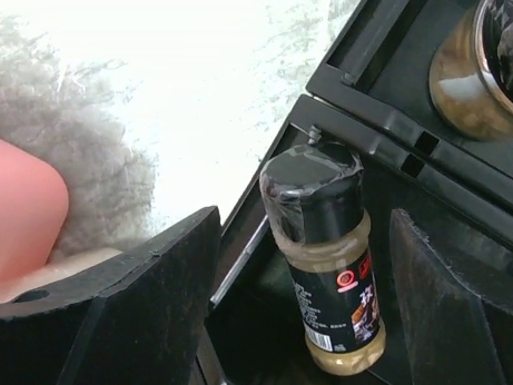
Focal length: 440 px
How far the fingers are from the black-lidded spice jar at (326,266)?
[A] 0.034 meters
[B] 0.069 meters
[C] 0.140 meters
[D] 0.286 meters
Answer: A
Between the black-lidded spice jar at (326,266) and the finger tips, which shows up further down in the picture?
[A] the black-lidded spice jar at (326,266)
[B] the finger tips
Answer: A
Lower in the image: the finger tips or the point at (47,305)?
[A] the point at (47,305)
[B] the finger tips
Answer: A
